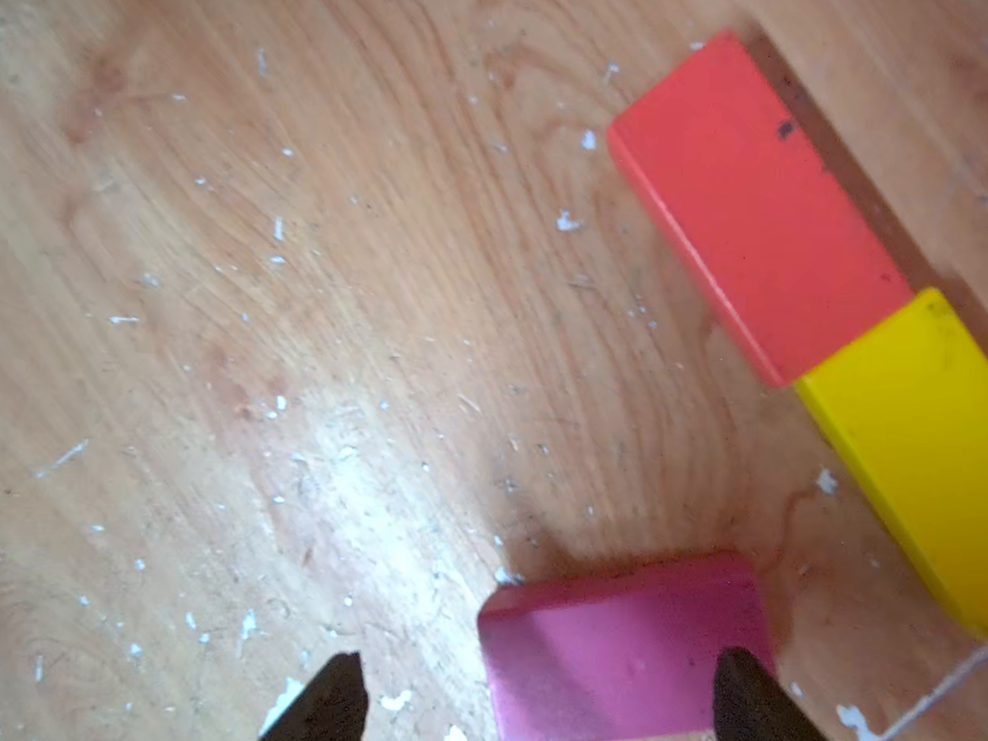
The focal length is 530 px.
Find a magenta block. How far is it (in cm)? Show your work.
Location: (601, 652)
Edges: (487, 678), (769, 633)
Apparent size = √((769 − 487)² + (678 − 633)²) = 286 px
Actual size ≈ 6.0 cm
Distance from the camera = focal length × actual size / apparent size = 530 × 6.0 / 286 = 11.1 cm
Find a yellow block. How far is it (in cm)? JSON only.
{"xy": [986, 513], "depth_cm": 10.1}
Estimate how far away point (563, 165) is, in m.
0.128
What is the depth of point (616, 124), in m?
0.110
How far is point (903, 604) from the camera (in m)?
0.118
